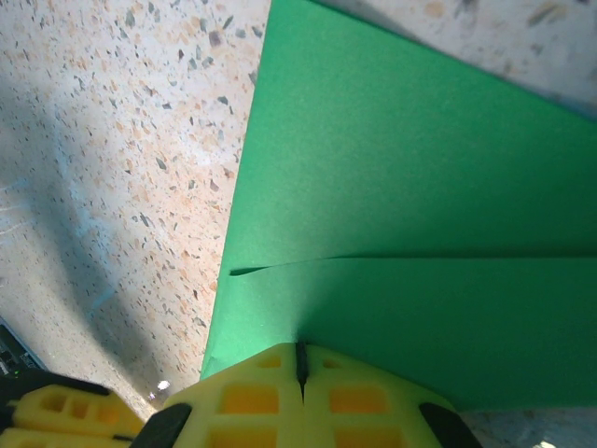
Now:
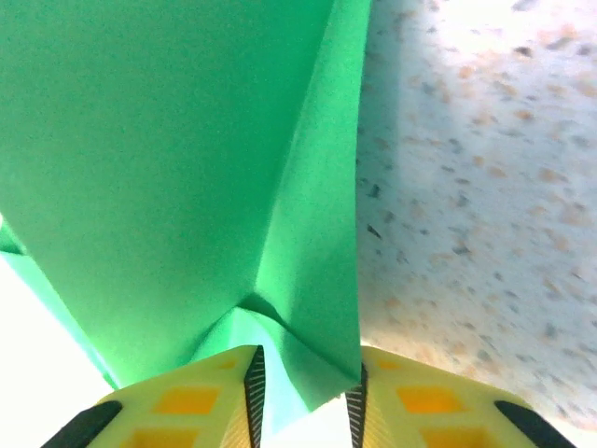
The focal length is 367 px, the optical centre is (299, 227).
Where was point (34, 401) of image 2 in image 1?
out of view
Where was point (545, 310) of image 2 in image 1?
out of view
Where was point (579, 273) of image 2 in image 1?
out of view
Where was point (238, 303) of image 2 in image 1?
out of view
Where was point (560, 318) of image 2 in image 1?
out of view
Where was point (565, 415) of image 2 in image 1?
out of view
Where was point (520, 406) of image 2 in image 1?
on the gripper
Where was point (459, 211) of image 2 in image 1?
out of view
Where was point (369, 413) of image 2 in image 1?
on the gripper
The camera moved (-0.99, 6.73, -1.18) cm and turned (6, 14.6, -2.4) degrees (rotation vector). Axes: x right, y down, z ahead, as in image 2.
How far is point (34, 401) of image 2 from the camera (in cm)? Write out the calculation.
In image 1: out of view, so can't triangulate
Depth ≈ 19.7 cm
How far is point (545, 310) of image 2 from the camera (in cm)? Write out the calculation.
In image 1: out of view, so can't triangulate
Depth ≈ 8.1 cm
